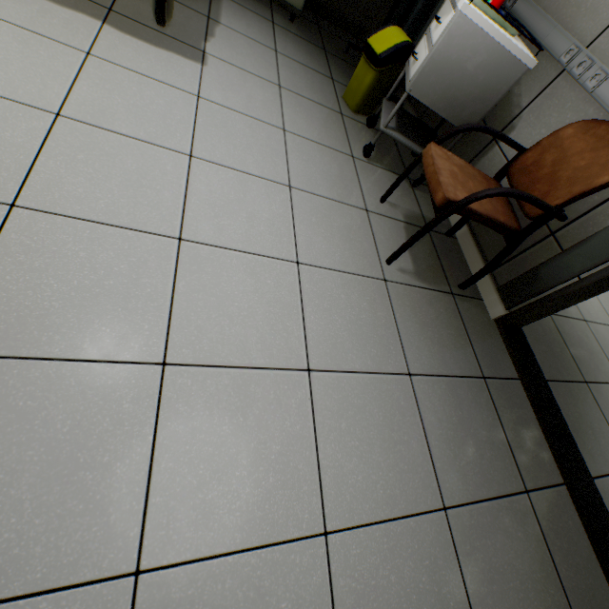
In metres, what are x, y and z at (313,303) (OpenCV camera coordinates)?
(0.04, -0.01, 1.32)

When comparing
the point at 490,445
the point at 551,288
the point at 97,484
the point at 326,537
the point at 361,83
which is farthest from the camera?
the point at 361,83

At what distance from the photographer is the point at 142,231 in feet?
3.70

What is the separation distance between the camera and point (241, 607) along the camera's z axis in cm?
75

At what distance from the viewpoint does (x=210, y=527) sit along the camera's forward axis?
80 centimetres

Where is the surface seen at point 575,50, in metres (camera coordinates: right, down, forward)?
(1.41, -1.32, 1.59)

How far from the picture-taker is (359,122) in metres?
2.37

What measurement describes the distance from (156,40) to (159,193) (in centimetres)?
119

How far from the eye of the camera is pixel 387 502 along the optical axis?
104 cm

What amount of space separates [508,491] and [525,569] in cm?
25

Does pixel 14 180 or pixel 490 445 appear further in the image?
pixel 490 445

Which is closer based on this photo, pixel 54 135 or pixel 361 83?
pixel 54 135

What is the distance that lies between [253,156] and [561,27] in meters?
1.89

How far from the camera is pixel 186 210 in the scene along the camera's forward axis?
1.26m

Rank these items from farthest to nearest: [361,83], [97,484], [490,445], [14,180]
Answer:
[361,83], [490,445], [14,180], [97,484]

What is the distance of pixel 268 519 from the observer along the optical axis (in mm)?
869

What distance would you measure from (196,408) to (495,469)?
4.18ft

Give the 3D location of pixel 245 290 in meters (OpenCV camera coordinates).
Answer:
(-0.23, -0.05, 1.20)

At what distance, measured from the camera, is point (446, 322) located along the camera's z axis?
5.41 feet

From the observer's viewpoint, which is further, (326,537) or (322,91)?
(322,91)

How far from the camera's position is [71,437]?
0.77m

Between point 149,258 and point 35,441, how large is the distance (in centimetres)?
62

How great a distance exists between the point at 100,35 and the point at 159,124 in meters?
0.64
